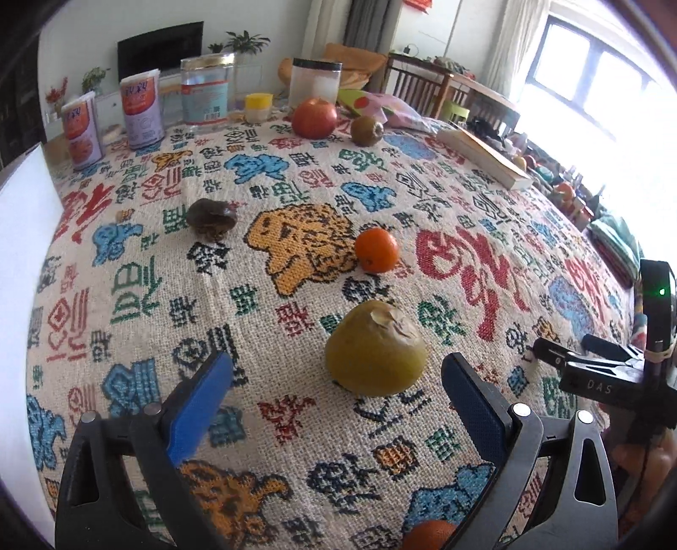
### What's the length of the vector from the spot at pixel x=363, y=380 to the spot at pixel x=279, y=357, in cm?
5.4 centimeters

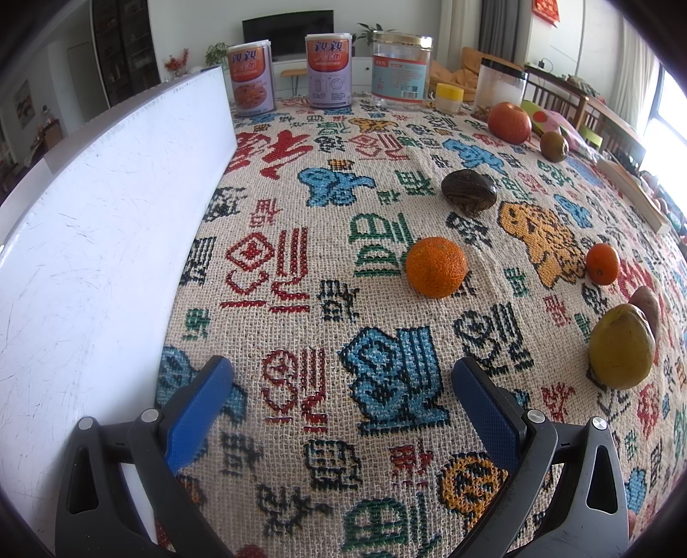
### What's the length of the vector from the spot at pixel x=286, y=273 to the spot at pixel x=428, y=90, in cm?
37.8 centimeters

